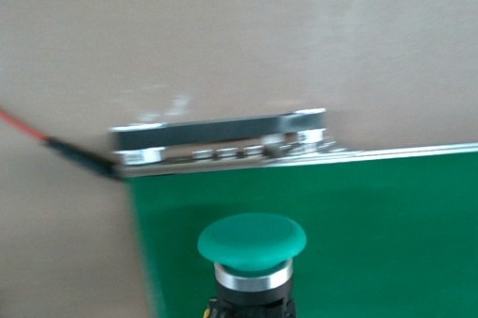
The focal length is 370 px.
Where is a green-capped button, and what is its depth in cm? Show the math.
Pixel: (247, 243)
Edge pixels: (198, 243), (304, 243)
Size in the image = 304 − 198 = 106 px
Physical size ≈ 3.9 cm
Depth = focal length × physical size / size in the image = 370 × 3.9 / 106 = 13.6 cm
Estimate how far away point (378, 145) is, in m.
0.281
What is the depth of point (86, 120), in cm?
24.9
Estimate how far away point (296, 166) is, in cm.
20.6
